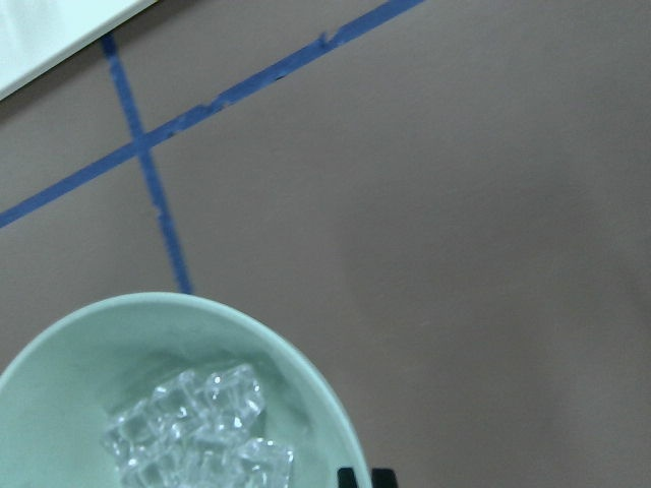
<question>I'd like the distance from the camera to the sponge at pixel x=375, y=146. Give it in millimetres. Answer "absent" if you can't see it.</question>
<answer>absent</answer>
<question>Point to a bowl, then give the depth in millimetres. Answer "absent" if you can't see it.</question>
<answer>x=82, y=366, 198 millimeters</answer>
